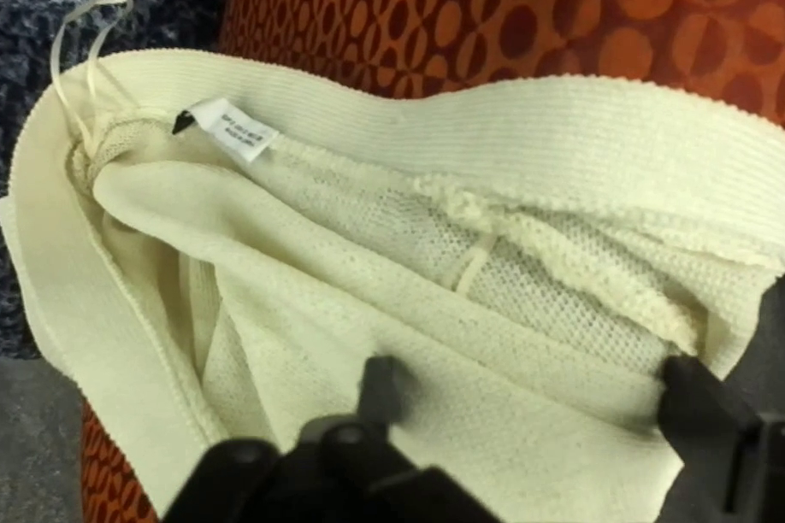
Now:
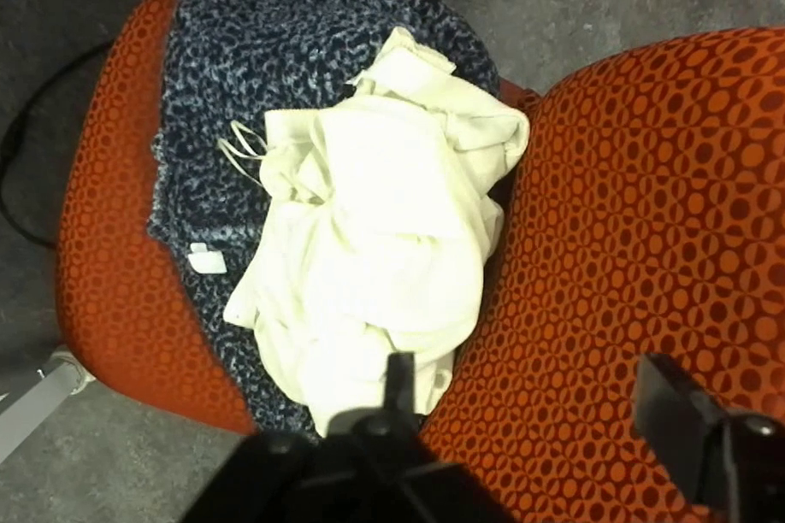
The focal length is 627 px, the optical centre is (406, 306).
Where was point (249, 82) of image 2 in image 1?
out of view
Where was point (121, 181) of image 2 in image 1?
out of view
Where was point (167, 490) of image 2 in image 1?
out of view
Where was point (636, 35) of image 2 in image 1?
out of view
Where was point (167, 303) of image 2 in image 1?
out of view
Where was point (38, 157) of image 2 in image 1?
out of view
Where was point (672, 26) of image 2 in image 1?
out of view
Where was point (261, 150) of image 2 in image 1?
out of view
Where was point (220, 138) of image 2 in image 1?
out of view
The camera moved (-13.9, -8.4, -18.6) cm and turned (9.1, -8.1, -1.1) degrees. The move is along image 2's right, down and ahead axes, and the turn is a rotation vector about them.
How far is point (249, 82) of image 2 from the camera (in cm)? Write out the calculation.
Match in image 1: out of view, so can't triangulate
Depth: about 56.8 cm
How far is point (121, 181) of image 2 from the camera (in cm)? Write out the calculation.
Match in image 1: out of view, so can't triangulate
Depth: about 69.1 cm
